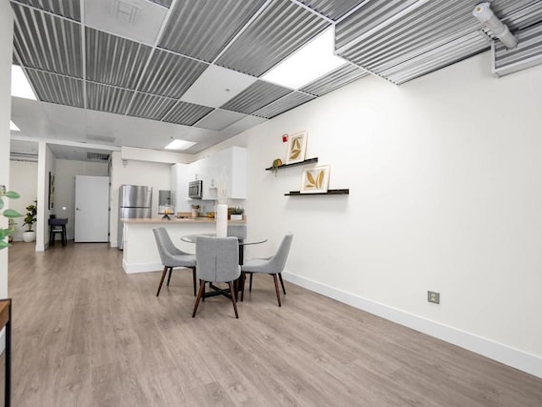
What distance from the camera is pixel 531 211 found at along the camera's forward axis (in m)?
2.11

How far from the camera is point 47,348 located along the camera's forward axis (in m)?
2.12

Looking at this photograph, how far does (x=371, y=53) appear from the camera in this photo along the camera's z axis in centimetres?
248

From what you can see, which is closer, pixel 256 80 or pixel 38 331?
pixel 38 331

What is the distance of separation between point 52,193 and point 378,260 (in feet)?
29.8

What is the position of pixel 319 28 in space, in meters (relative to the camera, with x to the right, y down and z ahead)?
(0.43, -1.55, 2.42)

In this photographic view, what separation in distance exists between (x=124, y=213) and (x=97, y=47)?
198 inches

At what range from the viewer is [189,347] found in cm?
224

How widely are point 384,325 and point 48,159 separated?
834 cm

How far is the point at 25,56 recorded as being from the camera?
9.25 feet

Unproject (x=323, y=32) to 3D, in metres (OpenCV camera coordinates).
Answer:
(0.47, -1.55, 2.49)

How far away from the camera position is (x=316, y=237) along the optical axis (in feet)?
12.7

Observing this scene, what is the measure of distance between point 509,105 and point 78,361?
3.88 meters

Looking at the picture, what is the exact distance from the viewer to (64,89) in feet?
11.9

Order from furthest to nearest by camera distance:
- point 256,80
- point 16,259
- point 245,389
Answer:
point 16,259 → point 256,80 → point 245,389

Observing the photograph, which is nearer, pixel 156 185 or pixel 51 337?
pixel 51 337

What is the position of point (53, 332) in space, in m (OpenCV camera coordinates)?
(-1.99, 1.18, 2.39)

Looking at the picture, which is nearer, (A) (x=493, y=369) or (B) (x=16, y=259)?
(A) (x=493, y=369)

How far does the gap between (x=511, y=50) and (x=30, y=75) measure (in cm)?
496

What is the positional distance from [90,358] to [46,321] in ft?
3.33

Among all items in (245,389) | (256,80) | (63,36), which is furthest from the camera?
(256,80)

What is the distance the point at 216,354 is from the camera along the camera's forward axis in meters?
2.16

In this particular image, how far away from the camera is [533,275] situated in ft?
6.88
